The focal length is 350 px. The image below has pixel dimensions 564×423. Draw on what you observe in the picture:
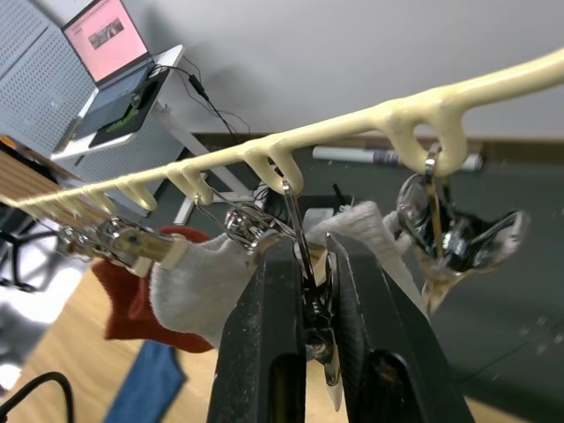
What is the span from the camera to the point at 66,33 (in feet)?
3.984

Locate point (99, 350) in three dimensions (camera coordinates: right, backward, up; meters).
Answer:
(-0.267, -0.495, -0.203)

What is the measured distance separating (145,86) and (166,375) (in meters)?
0.900

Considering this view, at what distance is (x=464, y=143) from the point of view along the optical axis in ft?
0.258

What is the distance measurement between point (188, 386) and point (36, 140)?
1.534 m

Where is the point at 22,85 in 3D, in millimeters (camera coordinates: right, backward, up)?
(-1069, -1396, 507)

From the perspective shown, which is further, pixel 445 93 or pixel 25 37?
pixel 25 37

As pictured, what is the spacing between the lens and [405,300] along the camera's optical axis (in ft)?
0.230

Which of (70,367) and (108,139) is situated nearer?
(70,367)

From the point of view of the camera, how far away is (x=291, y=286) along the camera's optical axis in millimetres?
72

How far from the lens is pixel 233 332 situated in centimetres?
6.6

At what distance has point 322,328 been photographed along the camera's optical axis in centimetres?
8.8

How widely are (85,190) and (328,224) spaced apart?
0.105 m

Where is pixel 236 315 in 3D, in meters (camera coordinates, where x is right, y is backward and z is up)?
(-0.010, -0.071, -0.021)

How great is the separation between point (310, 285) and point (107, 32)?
1.364 meters

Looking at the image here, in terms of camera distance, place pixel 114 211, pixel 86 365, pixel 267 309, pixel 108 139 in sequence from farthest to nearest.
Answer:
1. pixel 108 139
2. pixel 86 365
3. pixel 114 211
4. pixel 267 309

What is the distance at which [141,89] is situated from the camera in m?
1.041

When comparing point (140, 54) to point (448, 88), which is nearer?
point (448, 88)

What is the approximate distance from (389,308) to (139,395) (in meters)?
0.439

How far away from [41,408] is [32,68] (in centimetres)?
143.8

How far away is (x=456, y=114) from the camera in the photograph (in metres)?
0.072

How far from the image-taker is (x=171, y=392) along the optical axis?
1.266 feet

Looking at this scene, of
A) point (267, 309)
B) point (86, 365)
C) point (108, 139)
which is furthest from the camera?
point (108, 139)
